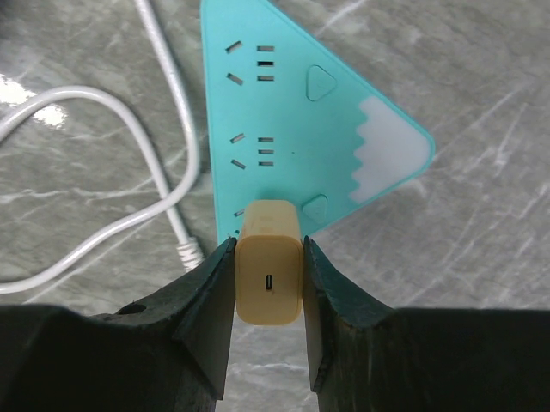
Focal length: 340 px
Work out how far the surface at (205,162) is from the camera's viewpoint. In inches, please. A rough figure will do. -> 8 in
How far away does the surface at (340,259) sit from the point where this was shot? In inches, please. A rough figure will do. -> 10 in
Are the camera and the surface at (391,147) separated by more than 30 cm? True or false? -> false
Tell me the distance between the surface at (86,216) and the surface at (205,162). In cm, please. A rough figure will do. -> 8 cm
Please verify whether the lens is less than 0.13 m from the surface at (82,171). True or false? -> false
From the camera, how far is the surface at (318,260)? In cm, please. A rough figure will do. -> 12 cm
